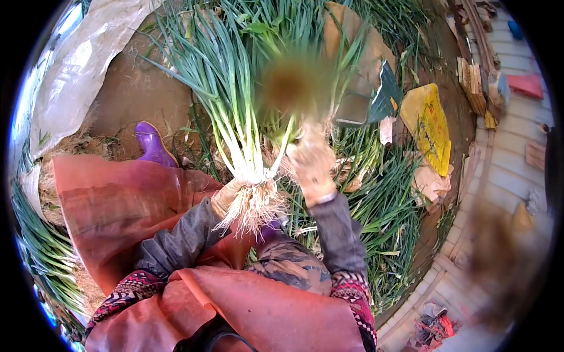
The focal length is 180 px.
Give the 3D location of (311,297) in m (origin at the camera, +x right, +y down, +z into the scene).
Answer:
(0.036, 0.165, 0.192)

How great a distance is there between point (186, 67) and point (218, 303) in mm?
663

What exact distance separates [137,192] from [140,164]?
100mm

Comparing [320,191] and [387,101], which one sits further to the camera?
[387,101]

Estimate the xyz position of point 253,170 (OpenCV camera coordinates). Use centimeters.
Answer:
(-6.2, -0.3, 36.0)

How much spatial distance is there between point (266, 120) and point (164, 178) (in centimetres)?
35.0

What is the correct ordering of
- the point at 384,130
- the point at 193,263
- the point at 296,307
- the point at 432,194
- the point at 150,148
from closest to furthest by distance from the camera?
1. the point at 296,307
2. the point at 193,263
3. the point at 150,148
4. the point at 384,130
5. the point at 432,194

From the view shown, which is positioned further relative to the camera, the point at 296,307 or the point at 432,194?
the point at 432,194

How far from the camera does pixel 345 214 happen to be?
31.6 centimetres

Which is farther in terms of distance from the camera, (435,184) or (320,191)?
(435,184)

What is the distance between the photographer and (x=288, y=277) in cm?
25.1

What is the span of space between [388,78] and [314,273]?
67.4cm

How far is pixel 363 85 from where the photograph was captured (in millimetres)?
500

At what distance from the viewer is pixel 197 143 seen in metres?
0.578

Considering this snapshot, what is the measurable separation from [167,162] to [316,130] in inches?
18.43

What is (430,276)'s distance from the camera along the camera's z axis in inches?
55.49

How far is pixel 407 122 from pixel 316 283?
2.978 ft

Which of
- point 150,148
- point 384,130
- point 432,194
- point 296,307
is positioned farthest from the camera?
point 432,194

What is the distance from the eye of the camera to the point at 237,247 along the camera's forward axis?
44.0 cm

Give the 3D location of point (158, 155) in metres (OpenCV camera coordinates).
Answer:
(-0.400, -0.052, 0.471)

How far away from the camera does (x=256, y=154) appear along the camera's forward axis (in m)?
0.375

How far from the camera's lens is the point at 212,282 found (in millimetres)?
218

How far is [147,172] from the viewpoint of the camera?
374mm
